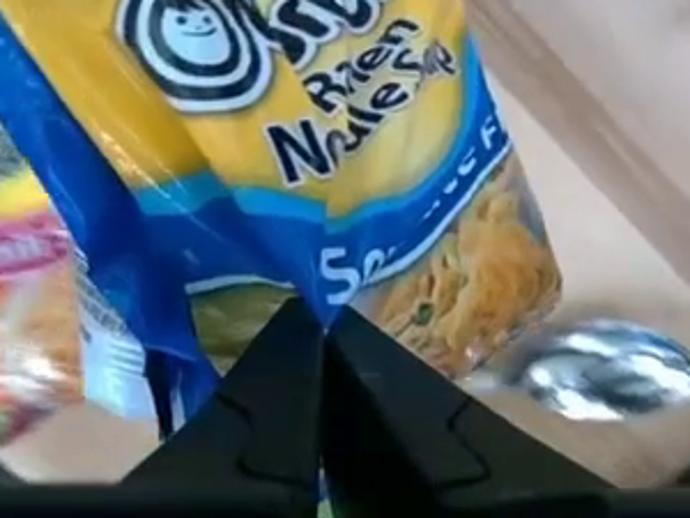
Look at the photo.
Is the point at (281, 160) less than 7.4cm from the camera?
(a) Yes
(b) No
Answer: b
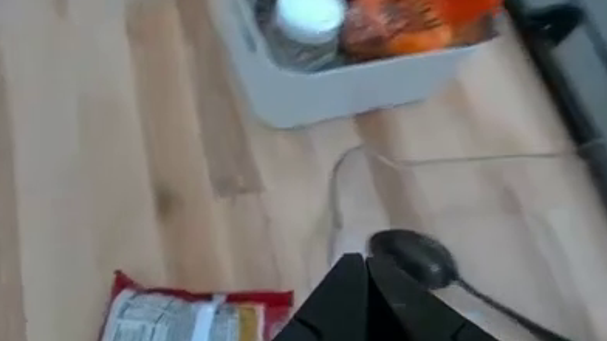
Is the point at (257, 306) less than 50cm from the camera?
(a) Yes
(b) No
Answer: a
